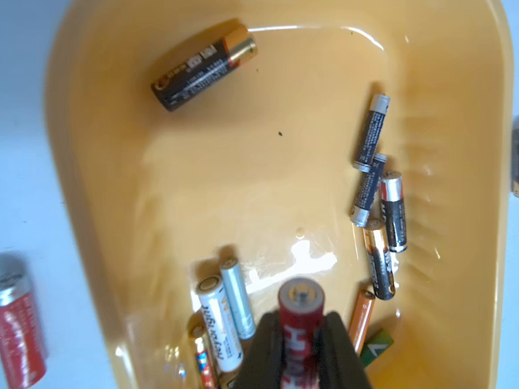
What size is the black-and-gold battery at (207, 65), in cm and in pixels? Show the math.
Physical size ≈ 4.8 cm
Edges: (158, 99), (251, 36)
Size in the image = √((251 − 158)² + (99 − 36)²) = 112 px
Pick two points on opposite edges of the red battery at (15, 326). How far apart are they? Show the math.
Physical size ≈ 4.9 cm
Edges: (4, 275), (29, 386)
Size in the image = √((29 − 4)² + (386 − 275)²) = 114 px
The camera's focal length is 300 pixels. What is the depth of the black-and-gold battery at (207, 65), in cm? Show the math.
Depth = focal length × physical size / size in the image = 300 × 4.8 / 112 = 12.9 cm
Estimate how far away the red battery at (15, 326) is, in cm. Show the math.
Depth = focal length × physical size / size in the image = 300 × 4.9 / 114 = 12.9 cm
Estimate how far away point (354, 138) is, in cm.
17.5
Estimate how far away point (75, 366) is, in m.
0.149
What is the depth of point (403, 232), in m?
0.184
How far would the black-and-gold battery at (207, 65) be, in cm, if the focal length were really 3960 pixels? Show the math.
Depth = focal length × physical size / size in the image = 3960 × 4.8 / 112 = 169.7 cm
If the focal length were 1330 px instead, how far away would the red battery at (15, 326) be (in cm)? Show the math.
Depth = focal length × physical size / size in the image = 1330 × 4.9 / 114 = 57.2 cm
